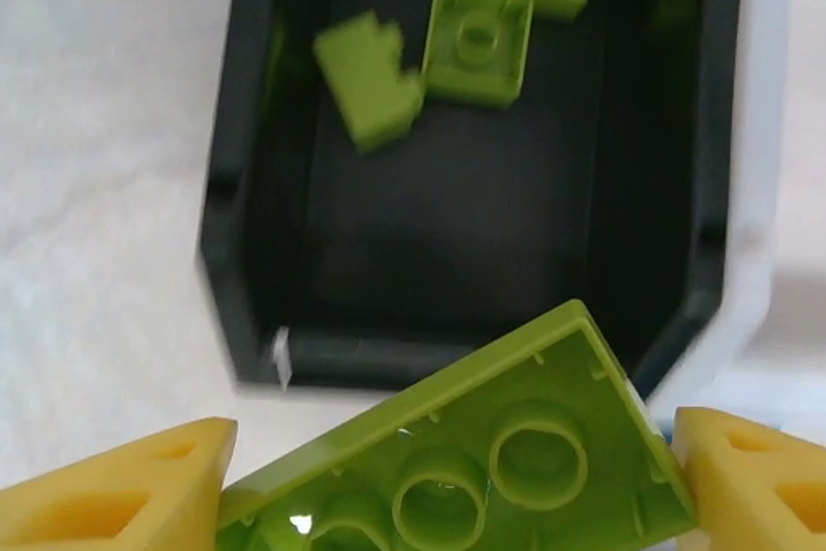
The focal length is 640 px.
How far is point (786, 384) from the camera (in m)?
0.181
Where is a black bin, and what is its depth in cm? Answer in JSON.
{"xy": [395, 258], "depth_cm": 21.7}
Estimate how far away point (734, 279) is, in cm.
14.6
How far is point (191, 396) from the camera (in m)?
0.213
